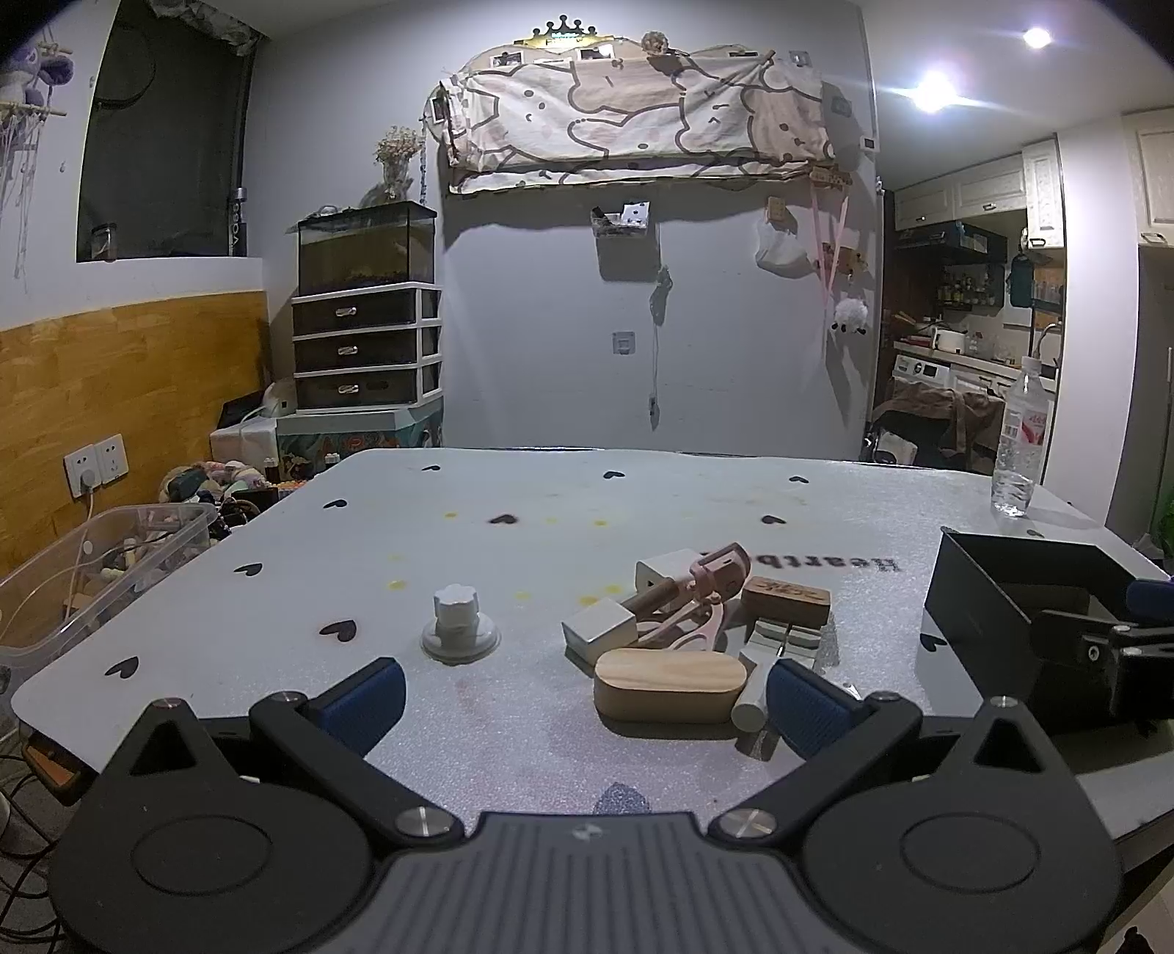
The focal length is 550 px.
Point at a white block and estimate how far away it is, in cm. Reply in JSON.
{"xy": [601, 627], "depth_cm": 34.2}
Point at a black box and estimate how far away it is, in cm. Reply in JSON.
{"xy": [992, 588], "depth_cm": 28.6}
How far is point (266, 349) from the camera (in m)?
1.308
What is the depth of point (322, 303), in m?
1.069
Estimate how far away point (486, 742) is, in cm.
27.4
